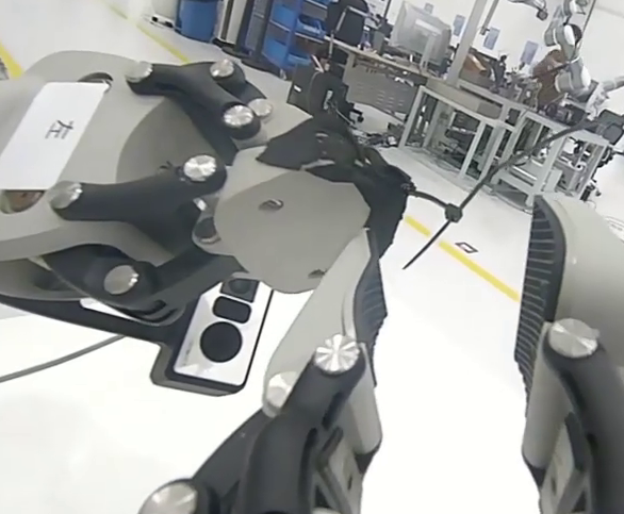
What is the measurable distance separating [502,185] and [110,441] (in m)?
4.228

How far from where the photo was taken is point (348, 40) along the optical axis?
4.277m

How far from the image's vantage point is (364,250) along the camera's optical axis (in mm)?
118

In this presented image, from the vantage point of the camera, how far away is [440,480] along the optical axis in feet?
1.513

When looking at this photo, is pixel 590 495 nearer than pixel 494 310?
Yes

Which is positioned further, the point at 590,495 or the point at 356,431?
the point at 356,431

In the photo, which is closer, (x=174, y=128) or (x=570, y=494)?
(x=570, y=494)

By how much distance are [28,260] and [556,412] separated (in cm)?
15.1

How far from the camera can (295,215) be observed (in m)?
0.132

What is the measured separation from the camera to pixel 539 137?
4.005m

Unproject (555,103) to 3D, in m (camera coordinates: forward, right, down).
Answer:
(3.830, 2.196, -1.407)

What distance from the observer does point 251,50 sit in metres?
5.435

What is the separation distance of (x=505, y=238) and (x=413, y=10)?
2.458 meters

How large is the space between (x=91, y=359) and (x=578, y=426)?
0.508 meters

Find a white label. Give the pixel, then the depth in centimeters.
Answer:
[49, 130], 16.0 centimeters

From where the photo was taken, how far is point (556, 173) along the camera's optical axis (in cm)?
402.3

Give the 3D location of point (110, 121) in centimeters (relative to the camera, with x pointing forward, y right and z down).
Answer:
(15.7, -5.4, -4.0)

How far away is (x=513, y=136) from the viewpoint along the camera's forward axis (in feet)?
12.745
